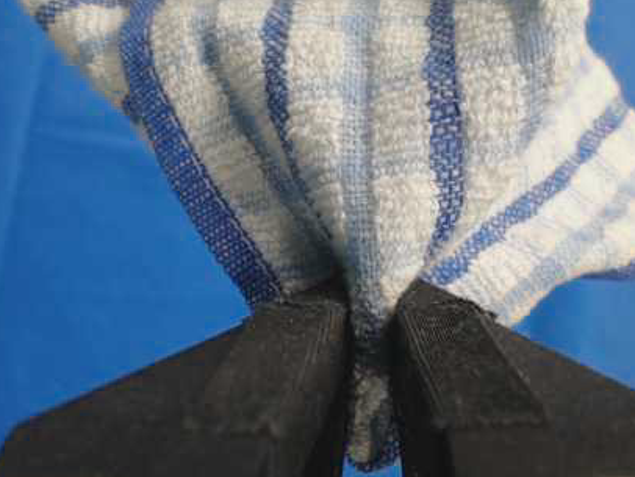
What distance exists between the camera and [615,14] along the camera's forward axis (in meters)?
0.60

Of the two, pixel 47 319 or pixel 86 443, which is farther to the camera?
pixel 47 319

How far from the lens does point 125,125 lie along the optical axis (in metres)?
0.56

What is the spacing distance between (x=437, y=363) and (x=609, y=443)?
0.088ft

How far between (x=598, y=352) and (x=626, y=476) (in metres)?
0.46

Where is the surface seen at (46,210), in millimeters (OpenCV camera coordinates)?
(-146, -15, 543)

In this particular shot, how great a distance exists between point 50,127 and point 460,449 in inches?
19.90

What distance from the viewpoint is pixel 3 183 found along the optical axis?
0.55 m

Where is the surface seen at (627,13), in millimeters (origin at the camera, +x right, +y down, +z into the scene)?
(190, -138, 604)

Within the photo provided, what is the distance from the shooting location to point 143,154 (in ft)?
1.83

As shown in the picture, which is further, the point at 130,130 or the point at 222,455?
the point at 130,130

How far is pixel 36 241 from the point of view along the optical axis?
536 mm

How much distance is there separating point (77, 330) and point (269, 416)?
438 mm

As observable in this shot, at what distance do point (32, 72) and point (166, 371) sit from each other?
0.50 meters

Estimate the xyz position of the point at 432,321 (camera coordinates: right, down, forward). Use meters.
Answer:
(0.015, 0.011, 0.127)

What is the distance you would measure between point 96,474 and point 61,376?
43.9cm

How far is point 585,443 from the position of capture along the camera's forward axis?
0.09 metres

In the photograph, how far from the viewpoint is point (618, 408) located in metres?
0.10

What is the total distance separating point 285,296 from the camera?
0.478 ft

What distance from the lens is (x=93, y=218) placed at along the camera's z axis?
1.778 feet

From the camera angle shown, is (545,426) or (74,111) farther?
(74,111)
